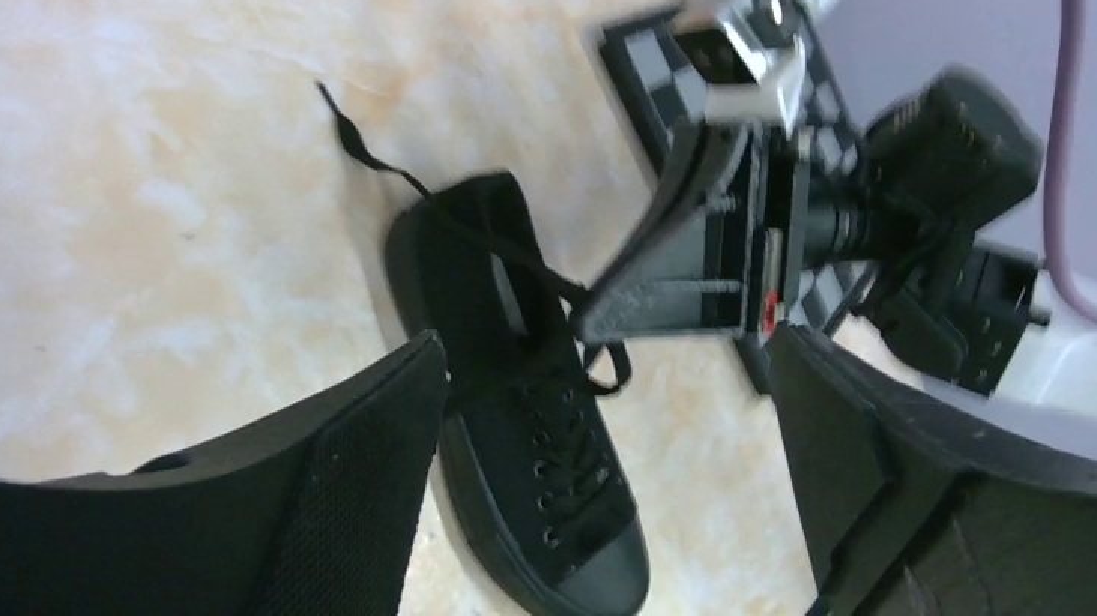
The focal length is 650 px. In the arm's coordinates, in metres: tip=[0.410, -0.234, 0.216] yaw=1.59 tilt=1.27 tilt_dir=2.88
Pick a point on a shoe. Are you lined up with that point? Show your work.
Shoe: at (537, 484)
Going straight down, the gripper lands at: (316, 391)
Error right in the picture ≈ 0.101 m
Error up in the picture ≈ -0.041 m
Picture right, in the arm's axes = (cos(yaw), sin(yaw)) = (cos(1.59), sin(1.59)) = (-0.019, 1.000)
Picture up, in the arm's axes = (-sin(yaw), cos(yaw)) = (-1.000, -0.019)
Move = error right × picture right + error up × picture up = 0.101 × (-0.019, 1.000) + (-0.041) × (-1.000, -0.019) = (0.039, 0.102) m
Goal = tip + move = (0.410, -0.234) + (0.039, 0.102) = (0.449, -0.132) m
Length of the move = √(0.039² + 0.102²) = 0.109 m
Lined up (within 0.02 m)? 0.109 ≥ 0.02, so no
